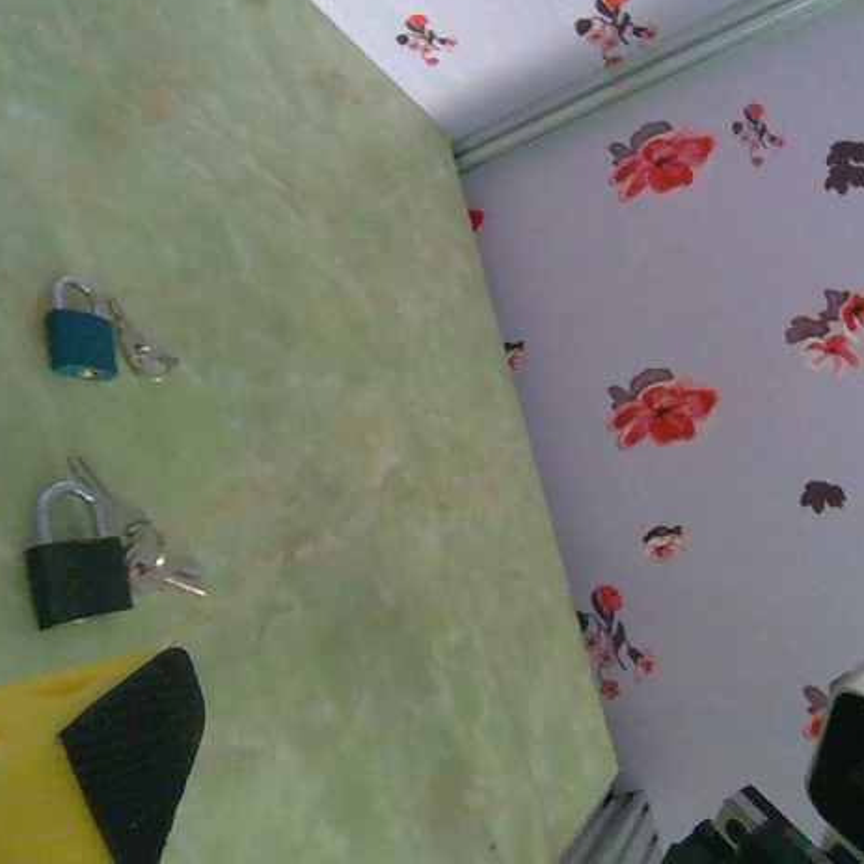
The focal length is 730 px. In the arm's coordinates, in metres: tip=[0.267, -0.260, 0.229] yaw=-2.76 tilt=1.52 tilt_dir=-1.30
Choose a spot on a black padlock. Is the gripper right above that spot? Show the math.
Black padlock: at (77, 576)
Spot straight below the gripper: left of the image
Error right in the image: about 0.030 m
Error up in the image: about 0.109 m
Image right, in the arm's axes = (cos(yaw), sin(yaw)) = (cos(-2.76), sin(-2.76)) = (-0.928, -0.372)
Image up, in the arm's axes = (-sin(yaw), cos(yaw)) = (0.372, -0.928)
Move = error right * image right + error up * image up = 0.030 * (-0.928, -0.372) + 0.109 * (0.372, -0.928) = (0.013, -0.112) m
New position = tip + move = (0.267, -0.260) + (0.013, -0.112) = (0.280, -0.372) m
Distance to move = sqrt(0.013^2 + (-0.112)^2) = 0.113 m
Lined up (within 0.02 m)? 0.113 >= 0.02, so no
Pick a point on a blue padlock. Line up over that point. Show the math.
Blue padlock: at (79, 339)
Spot straight below the gripper: left of the image
Error right in the image: about -0.026 m (measured parallel to the ground, though from here the point appears right of the landing spot)
Error up in the image: about 0.186 m
Image right, in the arm's axes = (cos(yaw), sin(yaw)) = (cos(-2.76), sin(-2.76)) = (-0.928, -0.372)
Image up, in the arm's axes = (-sin(yaw), cos(yaw)) = (0.372, -0.928)
Move = error right * image right + error up * image up = -0.026 * (-0.928, -0.372) + 0.186 * (0.372, -0.928) = (0.093, -0.163) m
New position = tip + move = (0.267, -0.260) + (0.093, -0.163) = (0.360, -0.423) m
Distance to move = sqrt(0.093^2 + (-0.163)^2) = 0.188 m
Lined up before moving (within 0.02 m)? 0.188 >= 0.02, so no
